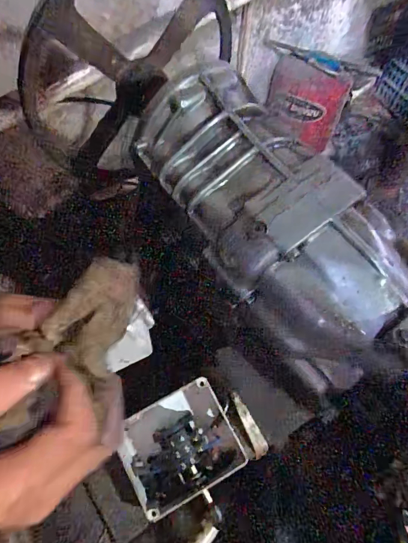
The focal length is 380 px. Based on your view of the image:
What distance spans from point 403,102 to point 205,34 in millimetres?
1294

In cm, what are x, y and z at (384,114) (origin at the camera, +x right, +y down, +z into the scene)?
(76.5, -66.3, 158.7)

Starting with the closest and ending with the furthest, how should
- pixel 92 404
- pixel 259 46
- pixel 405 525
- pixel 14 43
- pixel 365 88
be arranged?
pixel 92 404, pixel 405 525, pixel 14 43, pixel 259 46, pixel 365 88

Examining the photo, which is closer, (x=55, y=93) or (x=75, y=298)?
(x=75, y=298)

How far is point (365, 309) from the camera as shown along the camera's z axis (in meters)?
0.37

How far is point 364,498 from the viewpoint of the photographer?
1.312ft

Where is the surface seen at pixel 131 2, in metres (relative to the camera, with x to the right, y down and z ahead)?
(-0.178, -0.660, 0.935)

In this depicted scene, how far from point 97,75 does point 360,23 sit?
1141 mm

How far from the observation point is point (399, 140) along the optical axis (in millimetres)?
1289

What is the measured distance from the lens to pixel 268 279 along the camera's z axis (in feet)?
1.31

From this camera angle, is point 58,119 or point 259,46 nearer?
point 58,119

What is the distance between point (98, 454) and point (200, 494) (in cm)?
27.5

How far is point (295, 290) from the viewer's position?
1.285ft

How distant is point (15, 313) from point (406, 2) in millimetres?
1670

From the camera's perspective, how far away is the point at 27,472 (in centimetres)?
17.5

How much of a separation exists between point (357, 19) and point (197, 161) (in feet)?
4.75

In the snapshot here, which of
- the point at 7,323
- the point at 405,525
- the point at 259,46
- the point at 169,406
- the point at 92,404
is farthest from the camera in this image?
the point at 259,46

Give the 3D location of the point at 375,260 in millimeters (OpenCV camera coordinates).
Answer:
(175, -11, 381)

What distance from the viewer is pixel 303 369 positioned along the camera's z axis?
42.3 cm

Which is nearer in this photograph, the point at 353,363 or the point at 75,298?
the point at 75,298

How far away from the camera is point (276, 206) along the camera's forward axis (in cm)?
39.5

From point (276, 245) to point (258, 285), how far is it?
0.164 ft

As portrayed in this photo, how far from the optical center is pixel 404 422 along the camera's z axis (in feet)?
1.30
